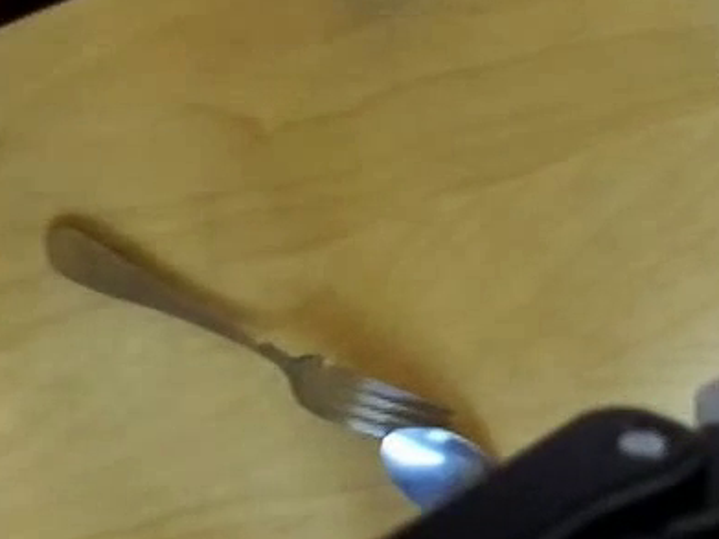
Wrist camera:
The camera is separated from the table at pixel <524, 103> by 59 cm.
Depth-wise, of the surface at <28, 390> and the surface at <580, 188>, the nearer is the surface at <580, 188>.
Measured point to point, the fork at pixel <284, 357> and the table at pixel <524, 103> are 17 cm apart.
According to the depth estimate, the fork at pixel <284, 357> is 65 cm from the camera.
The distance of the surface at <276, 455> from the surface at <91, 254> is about 13 cm.
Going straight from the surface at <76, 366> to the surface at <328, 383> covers 13 cm.
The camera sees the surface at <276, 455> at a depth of 67 cm.
